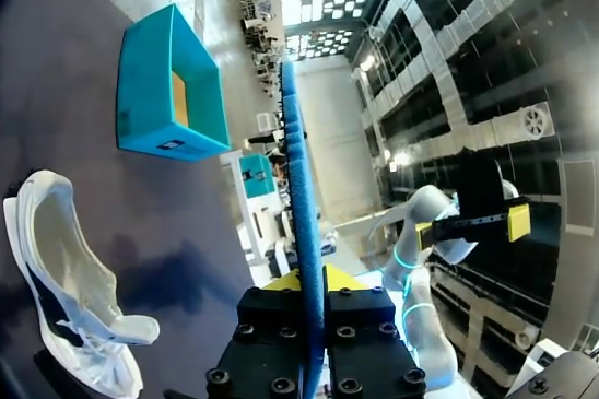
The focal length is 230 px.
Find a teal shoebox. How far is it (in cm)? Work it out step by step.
Position in the image: (256, 166)
Opposite edges: (253, 155), (261, 195)
Size in the image = sqrt((261 - 253)^2 + (195 - 155)^2) = 41 px
Real size ≈ 27.5 cm
Distance from the camera = focal length * real size / size in the image = 230 * 27.5 / 41 = 154.3 cm
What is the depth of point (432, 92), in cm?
637.9
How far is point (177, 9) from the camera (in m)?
0.333
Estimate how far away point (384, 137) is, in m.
9.027
